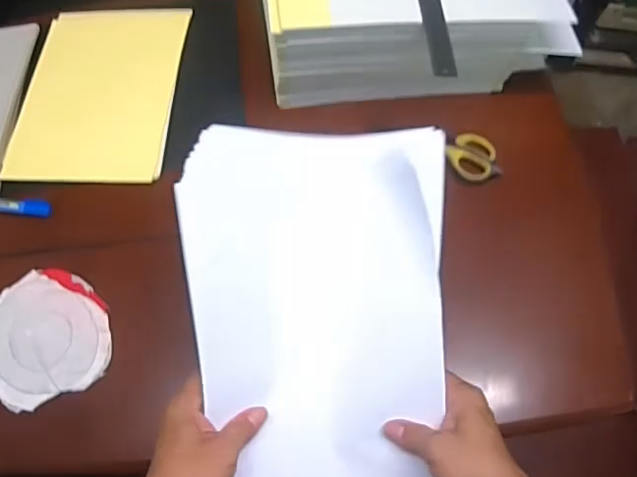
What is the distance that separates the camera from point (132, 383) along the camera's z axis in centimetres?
62.8

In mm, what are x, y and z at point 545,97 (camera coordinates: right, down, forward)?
(311, -195, 767)

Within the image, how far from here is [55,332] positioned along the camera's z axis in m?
0.625

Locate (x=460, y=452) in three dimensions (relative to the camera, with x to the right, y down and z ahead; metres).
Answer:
(0.108, 0.157, 0.421)

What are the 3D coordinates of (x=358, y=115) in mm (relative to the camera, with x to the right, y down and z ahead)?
(51, -153, 742)

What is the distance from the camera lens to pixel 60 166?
27.92 inches

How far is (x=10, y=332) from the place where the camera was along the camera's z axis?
62.7cm

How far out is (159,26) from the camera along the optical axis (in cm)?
79.4

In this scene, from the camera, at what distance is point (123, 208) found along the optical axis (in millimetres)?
693

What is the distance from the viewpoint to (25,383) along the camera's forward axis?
0.606m

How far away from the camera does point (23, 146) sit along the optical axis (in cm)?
72.0

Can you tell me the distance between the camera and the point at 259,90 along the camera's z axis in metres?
0.738
